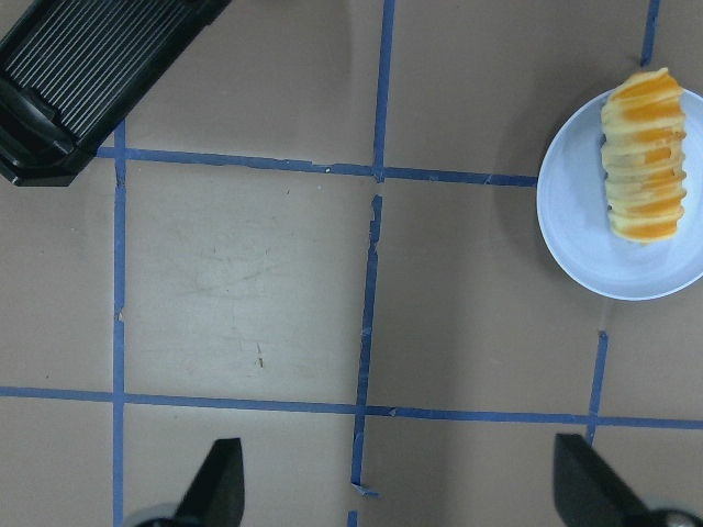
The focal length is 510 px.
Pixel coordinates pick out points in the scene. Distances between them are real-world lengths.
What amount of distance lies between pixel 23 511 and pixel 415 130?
0.550 metres

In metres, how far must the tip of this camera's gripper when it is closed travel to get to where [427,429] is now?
0.383

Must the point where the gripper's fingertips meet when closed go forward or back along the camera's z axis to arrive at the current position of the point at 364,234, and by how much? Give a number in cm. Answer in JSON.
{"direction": "forward", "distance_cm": 32.7}

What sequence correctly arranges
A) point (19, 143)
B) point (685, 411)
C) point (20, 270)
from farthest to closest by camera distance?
point (685, 411) > point (20, 270) > point (19, 143)

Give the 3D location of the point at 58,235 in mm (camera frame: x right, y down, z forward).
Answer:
(-279, -25, 476)

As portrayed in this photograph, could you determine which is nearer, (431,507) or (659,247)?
(659,247)

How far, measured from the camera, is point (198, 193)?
1.560 feet

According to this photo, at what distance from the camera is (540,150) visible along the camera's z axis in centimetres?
48.3

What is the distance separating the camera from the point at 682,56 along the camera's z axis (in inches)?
18.68

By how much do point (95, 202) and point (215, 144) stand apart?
4.94 inches

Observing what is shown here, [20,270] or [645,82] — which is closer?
[645,82]

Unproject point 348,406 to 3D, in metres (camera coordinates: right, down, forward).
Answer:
(-0.008, 0.146, 0.514)

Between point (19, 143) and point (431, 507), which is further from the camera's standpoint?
point (431, 507)

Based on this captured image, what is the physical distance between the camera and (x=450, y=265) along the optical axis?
1.627 feet

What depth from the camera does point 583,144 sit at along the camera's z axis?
0.479 meters

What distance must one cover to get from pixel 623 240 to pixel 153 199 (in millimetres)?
452

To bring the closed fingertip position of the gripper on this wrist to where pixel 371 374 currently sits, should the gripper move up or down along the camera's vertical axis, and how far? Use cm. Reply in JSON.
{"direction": "down", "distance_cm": 5.4}

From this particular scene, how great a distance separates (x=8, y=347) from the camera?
49.0 centimetres

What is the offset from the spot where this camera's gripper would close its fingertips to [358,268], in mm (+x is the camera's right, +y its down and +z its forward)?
(-10, -53, 332)

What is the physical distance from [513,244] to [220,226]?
0.283 m

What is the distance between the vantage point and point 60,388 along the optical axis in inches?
19.62

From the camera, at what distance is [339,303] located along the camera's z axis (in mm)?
497

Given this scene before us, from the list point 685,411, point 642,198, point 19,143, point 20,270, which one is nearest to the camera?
point 19,143

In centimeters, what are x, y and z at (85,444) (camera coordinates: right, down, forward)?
(-27.2, 18.2, 50.8)

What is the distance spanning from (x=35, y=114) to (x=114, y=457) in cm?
33.4

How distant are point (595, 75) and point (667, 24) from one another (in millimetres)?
80

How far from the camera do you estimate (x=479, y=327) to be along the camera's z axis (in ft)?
1.662
